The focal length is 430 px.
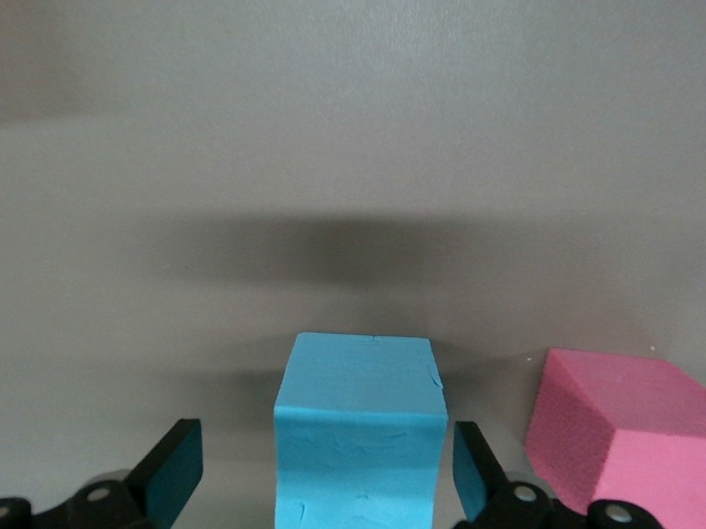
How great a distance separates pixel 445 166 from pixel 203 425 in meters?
0.175

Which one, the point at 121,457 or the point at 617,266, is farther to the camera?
the point at 121,457

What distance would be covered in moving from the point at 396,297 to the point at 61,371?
6.77 inches

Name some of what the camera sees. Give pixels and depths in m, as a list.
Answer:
- blue block [362, 430]: 0.147 m

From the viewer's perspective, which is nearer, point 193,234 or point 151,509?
point 151,509

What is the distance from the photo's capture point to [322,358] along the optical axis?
0.181m

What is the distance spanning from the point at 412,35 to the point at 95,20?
122mm

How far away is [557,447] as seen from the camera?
7.27 inches

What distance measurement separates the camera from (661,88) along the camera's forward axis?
0.543ft

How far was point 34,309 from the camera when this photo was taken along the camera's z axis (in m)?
0.202

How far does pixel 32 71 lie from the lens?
0.169 meters

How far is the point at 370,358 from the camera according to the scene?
183mm

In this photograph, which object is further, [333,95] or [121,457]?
[121,457]

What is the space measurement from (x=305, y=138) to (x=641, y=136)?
0.136 metres

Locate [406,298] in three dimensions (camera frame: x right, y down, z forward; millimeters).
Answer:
(23, 13, 196)

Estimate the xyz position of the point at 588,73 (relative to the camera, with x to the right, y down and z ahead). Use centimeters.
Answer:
(9.0, -7.6, 16.4)

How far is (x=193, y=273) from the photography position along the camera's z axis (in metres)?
0.195

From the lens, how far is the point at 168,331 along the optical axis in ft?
0.670
